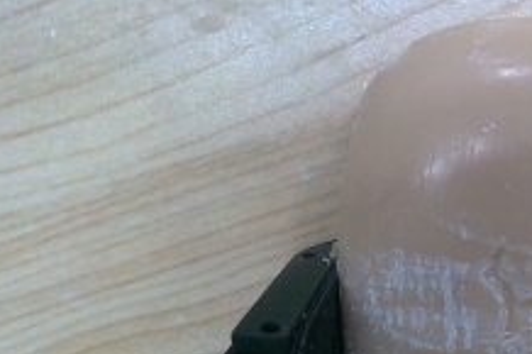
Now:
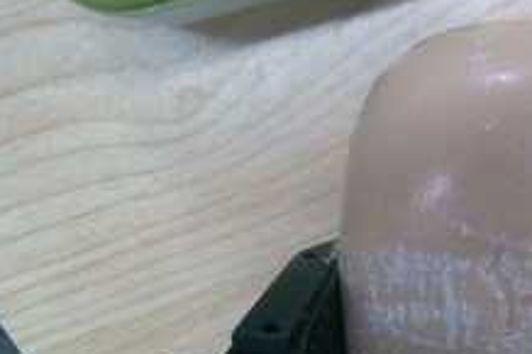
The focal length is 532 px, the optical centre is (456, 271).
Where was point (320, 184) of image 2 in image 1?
[173, 60]
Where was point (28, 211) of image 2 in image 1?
out of view
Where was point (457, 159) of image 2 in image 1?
moved
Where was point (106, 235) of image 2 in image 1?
out of view
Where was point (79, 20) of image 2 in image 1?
out of view
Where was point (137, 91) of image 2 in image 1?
out of view
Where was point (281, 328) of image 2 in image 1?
on the gripper
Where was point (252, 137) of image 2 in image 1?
out of view
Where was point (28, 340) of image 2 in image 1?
out of view
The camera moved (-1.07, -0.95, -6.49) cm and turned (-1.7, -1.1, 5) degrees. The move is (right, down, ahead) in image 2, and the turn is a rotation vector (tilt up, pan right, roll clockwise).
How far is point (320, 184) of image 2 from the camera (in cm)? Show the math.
In image 1: (173, 60)
Lens distortion: small
With the camera's turn undone = (173, 60) rotated by (1.7, 1.1, -5) degrees = (165, 69)
Shift in x = 165 - 320 = -155 px
Pixels from centre = 165 - 456 = -291 px
Depth = (focal length * move right - pixels from centre * move ahead) / shift = (532 * (-1.07) - (-291) * (-6.49)) / (-155) = (-569.24 - 1888.59) / (-155) = -2457.83 / (-155) = 15.9 cm
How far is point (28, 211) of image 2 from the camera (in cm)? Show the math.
In image 1: out of view, so can't triangulate
Estimated depth: about 16.0 cm
